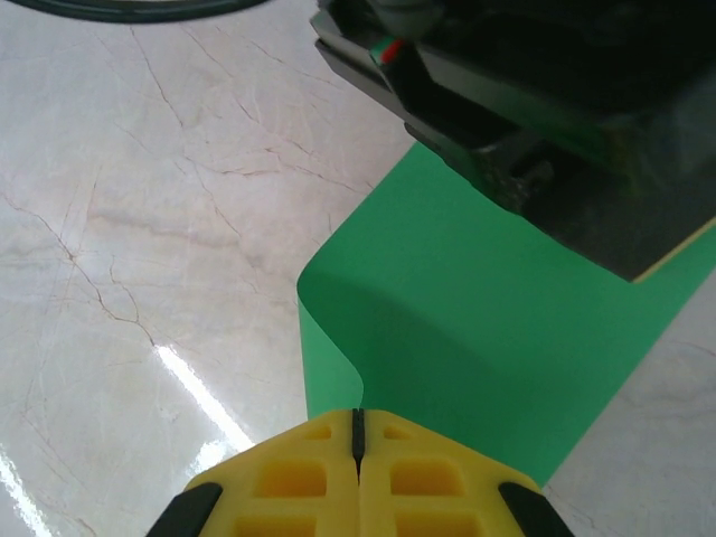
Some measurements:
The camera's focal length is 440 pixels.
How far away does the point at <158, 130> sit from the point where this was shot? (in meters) Approximately 0.17m.
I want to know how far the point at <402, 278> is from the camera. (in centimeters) That's 14cm.
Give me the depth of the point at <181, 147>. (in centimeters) 17cm, roughly.
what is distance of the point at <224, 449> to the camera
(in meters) Depth: 0.15m.
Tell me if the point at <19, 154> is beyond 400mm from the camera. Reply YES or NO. NO
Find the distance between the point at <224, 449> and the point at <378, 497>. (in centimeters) The distance is about 10cm.
